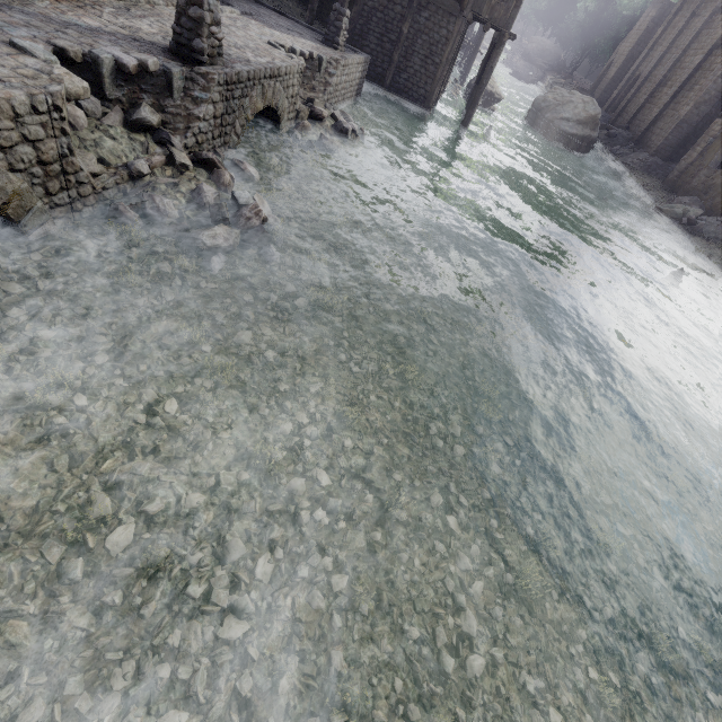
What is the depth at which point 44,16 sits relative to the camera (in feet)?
20.5

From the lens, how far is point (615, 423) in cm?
792

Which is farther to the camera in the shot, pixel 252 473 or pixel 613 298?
pixel 613 298

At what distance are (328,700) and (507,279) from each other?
10413 mm

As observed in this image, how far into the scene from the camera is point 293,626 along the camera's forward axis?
352cm

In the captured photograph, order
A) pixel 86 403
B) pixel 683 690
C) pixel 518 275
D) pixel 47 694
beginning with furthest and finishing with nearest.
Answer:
pixel 518 275
pixel 683 690
pixel 86 403
pixel 47 694

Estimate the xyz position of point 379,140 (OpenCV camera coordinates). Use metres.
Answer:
(0.75, -8.85, 14.49)

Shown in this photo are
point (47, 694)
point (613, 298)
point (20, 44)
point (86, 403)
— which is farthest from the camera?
point (613, 298)

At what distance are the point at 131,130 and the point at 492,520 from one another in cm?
892

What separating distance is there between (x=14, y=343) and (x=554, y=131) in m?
40.2

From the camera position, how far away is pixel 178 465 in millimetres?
4023

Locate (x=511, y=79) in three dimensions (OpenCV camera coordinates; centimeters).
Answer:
(2128, -3976, 5100)

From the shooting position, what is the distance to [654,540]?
6.07m

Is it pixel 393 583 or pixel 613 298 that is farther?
pixel 613 298

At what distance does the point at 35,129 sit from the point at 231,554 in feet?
18.2

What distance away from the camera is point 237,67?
7797 millimetres

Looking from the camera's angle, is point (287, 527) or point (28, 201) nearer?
point (287, 527)

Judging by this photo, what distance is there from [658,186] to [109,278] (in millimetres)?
37239

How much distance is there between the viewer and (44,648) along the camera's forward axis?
9.24 feet

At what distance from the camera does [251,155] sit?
9.20m

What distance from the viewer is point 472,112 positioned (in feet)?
64.4

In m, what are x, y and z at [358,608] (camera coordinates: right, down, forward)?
(-0.03, 2.62, 3.82)

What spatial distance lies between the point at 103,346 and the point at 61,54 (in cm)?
492
